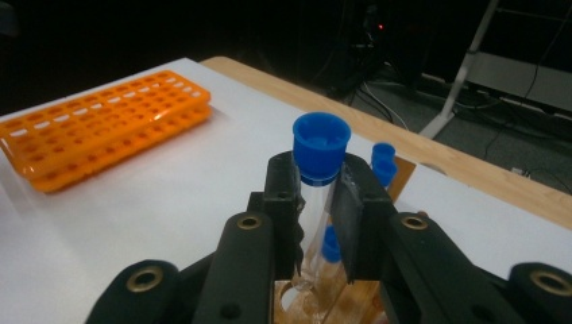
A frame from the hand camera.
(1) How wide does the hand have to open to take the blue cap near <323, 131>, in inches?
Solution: 0.5
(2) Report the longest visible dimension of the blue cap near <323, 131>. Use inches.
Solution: 0.7
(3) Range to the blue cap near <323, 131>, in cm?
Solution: 7.6
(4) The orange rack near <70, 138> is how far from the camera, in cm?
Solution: 34.1
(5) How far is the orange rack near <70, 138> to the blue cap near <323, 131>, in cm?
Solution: 37.3
